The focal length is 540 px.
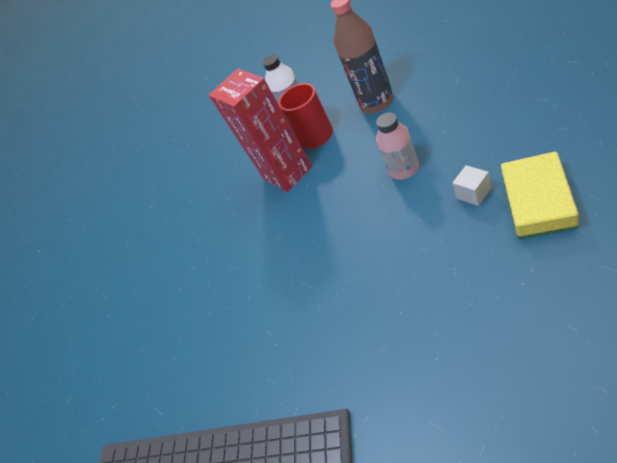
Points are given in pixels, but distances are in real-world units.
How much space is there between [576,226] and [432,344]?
0.24 metres

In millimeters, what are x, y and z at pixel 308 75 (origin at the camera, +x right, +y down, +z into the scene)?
(-1, -326, 1120)

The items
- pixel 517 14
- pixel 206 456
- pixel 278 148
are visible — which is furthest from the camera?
pixel 517 14

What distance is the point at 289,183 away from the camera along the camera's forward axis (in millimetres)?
923

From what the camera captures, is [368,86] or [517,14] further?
[517,14]

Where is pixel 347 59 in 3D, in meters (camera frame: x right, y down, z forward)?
(0.065, -0.284, 0.886)

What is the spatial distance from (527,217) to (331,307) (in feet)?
0.94

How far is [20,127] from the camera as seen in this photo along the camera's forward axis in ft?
4.96

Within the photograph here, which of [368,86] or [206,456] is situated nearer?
[206,456]

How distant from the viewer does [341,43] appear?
868mm

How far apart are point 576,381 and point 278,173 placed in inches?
20.91

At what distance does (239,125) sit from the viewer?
83.5 cm

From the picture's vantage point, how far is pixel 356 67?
0.89 metres

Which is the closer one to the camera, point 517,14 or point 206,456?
point 206,456

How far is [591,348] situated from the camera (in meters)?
0.59

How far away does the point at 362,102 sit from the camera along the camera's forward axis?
958 mm

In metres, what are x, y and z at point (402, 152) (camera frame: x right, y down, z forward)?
(0.141, -0.118, 0.805)

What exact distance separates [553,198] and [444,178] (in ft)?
0.56

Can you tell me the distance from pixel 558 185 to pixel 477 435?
1.091 ft

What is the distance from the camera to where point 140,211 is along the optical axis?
1058mm

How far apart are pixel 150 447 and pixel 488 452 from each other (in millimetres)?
428

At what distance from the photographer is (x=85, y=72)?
1.57 m

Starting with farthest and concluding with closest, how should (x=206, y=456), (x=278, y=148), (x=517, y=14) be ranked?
(x=517, y=14) → (x=278, y=148) → (x=206, y=456)
